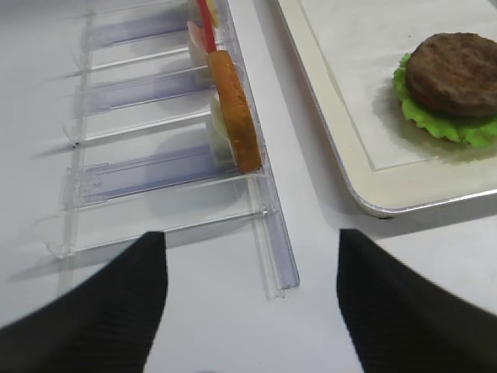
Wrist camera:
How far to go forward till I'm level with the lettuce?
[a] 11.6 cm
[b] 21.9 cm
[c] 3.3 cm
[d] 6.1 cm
b
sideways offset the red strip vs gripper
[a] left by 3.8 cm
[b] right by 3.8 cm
a
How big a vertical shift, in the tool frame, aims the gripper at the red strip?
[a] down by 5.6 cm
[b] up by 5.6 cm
b
